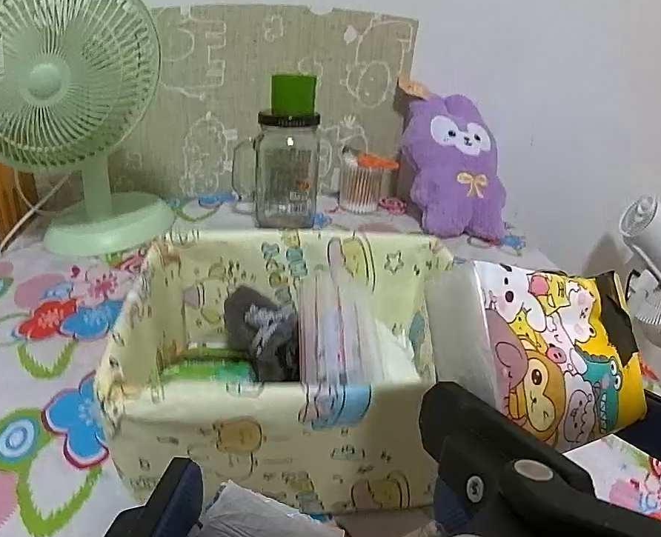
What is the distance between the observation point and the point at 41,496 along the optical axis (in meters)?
0.20

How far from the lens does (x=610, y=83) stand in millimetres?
664

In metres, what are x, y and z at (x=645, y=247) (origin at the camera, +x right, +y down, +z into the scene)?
(0.536, -0.060, 0.647)

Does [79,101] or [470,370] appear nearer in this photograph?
[470,370]

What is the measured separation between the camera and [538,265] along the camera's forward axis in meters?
0.54

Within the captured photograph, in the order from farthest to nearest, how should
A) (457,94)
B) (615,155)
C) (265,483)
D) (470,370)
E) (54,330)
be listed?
(615,155) > (457,94) > (54,330) > (265,483) > (470,370)

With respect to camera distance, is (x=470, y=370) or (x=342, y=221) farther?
(x=342, y=221)

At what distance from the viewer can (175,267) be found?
29.1 cm

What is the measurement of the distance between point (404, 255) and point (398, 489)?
0.530 ft

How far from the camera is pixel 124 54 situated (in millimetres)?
365

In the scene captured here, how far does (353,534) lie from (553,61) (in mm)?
743

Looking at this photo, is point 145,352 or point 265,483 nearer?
point 265,483

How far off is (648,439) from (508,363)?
7.2cm

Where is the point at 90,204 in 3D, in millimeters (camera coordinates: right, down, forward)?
(-291, -89, 505)

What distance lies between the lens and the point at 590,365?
109mm

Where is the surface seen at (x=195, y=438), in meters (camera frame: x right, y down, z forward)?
(-0.055, 0.068, 0.171)

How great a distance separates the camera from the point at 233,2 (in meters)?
0.54

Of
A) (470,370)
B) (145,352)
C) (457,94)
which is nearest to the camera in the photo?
(470,370)

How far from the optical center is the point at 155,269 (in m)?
0.26

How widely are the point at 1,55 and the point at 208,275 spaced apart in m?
0.32

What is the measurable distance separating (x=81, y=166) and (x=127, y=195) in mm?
167

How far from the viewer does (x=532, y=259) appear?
55.7cm

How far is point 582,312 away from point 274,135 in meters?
0.44
